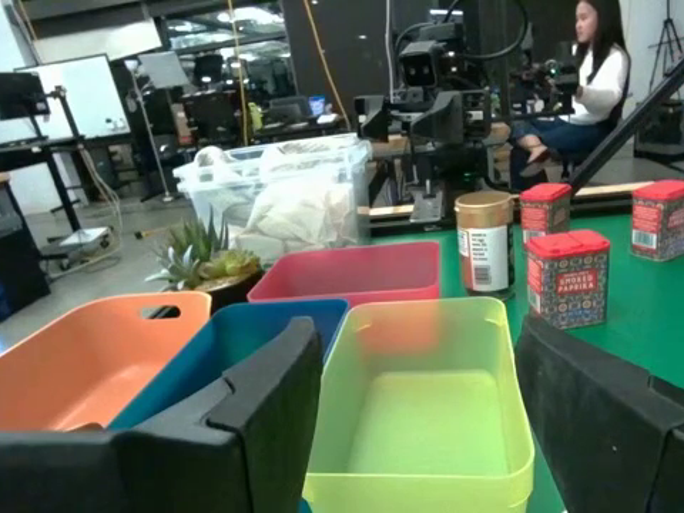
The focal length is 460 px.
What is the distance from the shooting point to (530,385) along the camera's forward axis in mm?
93

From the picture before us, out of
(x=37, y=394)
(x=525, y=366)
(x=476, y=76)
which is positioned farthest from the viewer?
(x=476, y=76)

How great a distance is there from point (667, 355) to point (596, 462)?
402 mm

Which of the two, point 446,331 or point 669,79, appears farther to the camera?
point 669,79

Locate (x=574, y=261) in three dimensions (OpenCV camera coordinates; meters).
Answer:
(0.229, 0.005, 0.438)

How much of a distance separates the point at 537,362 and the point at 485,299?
0.324m

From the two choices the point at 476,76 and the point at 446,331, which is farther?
the point at 476,76

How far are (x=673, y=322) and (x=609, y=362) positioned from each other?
1.473 ft

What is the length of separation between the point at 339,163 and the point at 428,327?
304 millimetres

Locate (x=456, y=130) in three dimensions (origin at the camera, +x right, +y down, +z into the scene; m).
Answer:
(0.140, -0.153, 0.553)

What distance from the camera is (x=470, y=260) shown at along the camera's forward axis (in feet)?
1.782

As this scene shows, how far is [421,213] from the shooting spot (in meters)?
0.775

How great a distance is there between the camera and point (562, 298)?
1.480 feet

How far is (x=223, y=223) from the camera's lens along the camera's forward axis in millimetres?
680

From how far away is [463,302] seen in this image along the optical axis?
40.7 centimetres

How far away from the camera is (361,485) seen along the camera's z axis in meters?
0.246

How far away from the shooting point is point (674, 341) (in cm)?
40.0

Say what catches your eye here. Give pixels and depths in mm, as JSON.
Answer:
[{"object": "yellow-green tray", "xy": [428, 406], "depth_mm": 392}]
